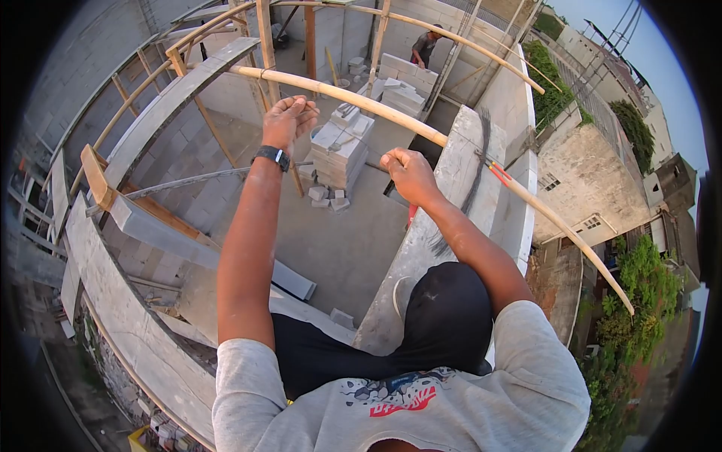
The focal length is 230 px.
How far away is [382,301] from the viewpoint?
717 millimetres

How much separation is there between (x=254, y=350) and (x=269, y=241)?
0.555 ft

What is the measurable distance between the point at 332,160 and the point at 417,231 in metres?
1.50

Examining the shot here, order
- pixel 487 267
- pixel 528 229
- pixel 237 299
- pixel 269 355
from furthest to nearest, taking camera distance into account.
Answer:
1. pixel 528 229
2. pixel 487 267
3. pixel 237 299
4. pixel 269 355

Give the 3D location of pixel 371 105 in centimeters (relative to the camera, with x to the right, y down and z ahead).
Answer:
(5.4, -62.3, 104.6)

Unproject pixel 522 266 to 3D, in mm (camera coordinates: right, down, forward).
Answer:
(777, 177, 902)

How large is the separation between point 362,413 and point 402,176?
379 millimetres

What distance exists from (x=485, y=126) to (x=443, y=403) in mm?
1211

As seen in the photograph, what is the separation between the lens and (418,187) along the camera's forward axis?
1.244ft

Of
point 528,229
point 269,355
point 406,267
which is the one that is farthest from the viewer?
point 528,229

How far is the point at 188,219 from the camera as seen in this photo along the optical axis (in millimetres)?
1974

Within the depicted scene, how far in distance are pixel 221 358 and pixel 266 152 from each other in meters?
0.32

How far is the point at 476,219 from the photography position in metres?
0.83

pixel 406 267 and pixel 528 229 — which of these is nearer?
pixel 406 267

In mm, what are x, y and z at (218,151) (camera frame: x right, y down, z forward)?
(-1405, -771, 1884)

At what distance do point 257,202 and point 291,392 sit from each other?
30.6cm

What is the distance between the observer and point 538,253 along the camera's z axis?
5958 mm

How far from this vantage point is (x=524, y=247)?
3.005 feet

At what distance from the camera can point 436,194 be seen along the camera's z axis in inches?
14.74

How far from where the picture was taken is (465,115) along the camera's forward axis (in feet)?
3.26

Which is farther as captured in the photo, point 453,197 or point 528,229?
point 528,229

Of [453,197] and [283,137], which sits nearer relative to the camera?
[283,137]

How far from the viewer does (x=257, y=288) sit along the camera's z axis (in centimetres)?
30.5
